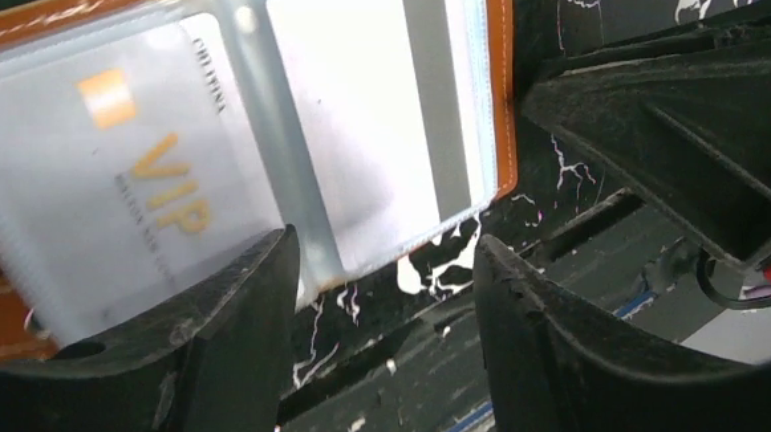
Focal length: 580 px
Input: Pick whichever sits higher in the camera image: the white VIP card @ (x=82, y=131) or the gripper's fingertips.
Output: The white VIP card @ (x=82, y=131)
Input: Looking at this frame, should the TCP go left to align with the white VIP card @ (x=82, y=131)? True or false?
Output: True
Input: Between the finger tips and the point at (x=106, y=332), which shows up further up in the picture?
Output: The finger tips
